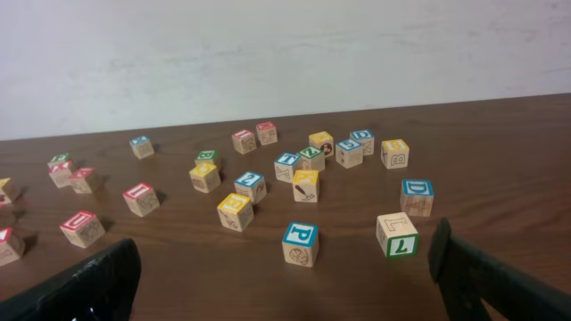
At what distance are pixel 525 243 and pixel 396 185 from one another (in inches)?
5.58

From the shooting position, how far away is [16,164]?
23.16 inches

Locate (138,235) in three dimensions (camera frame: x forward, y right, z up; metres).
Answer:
(0.360, -0.180, -0.096)

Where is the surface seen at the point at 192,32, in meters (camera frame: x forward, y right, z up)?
(0.554, -0.173, 0.244)

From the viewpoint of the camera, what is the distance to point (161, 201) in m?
0.415

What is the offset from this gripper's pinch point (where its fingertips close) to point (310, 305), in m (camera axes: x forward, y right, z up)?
(0.161, 0.025, -0.095)

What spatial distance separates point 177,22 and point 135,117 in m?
0.240

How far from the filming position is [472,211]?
32.5cm

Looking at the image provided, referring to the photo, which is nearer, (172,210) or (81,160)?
(172,210)

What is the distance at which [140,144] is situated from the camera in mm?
525

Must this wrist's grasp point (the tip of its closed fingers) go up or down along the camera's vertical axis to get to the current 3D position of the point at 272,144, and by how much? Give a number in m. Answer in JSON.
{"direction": "up", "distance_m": 0.062}

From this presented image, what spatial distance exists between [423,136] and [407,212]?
20.1cm

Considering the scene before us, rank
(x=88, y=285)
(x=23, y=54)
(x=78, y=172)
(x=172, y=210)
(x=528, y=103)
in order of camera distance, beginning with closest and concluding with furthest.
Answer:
(x=88, y=285) < (x=172, y=210) < (x=78, y=172) < (x=528, y=103) < (x=23, y=54)

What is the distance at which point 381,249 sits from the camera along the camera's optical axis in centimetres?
29.7

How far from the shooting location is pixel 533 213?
312mm

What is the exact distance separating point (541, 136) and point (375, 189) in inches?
11.35

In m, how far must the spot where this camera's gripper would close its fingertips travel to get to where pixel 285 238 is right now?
0.196

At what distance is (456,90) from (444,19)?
142 millimetres

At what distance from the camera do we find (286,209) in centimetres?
36.8

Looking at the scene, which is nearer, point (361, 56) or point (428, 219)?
point (428, 219)

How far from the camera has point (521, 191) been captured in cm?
34.3

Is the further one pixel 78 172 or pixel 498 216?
pixel 78 172

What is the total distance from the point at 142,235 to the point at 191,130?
30.8 cm

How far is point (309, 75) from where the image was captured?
58.2 centimetres

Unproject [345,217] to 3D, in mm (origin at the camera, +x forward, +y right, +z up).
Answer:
(343, 75, -69)

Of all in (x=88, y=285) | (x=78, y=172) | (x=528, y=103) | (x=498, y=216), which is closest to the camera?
(x=88, y=285)

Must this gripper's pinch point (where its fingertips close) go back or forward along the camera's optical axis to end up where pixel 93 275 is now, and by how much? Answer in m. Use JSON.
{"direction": "back", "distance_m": 0.023}
